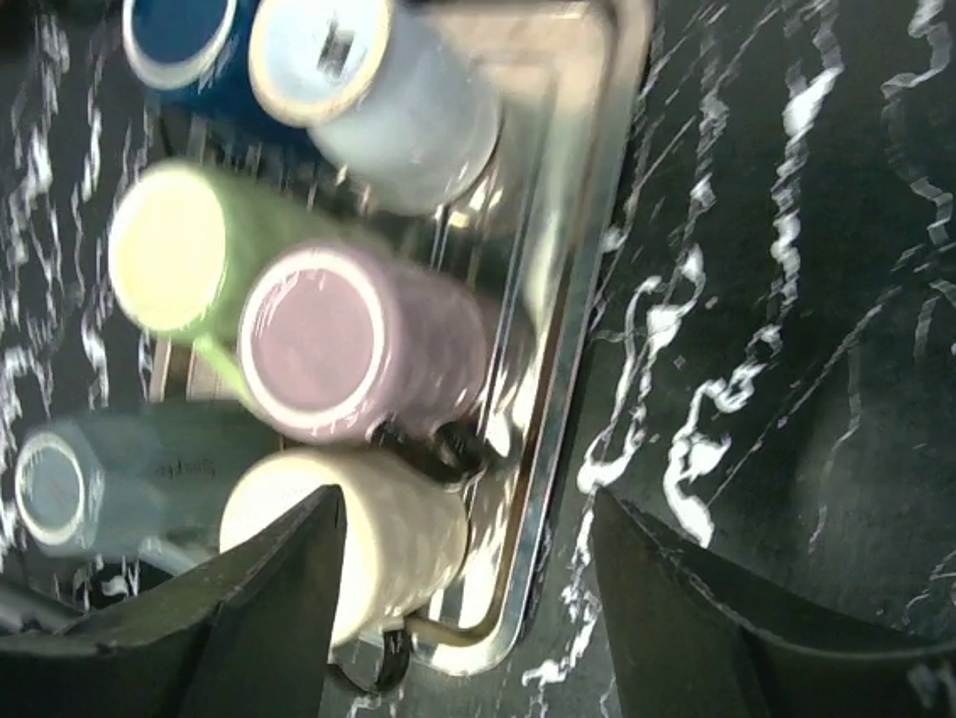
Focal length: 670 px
Operator: With y pointing up, when moving the mouse from the white mug @ (406, 537) to the dark blue mug @ (185, 46), is the vertical offset positive or negative?
Robot: positive
Operator: From the camera's view, which side of the dark blue mug @ (185, 46) faces away from the white mug @ (406, 537), right or left, so a sideways reach there won't hit the white mug @ (406, 537)?
Robot: left
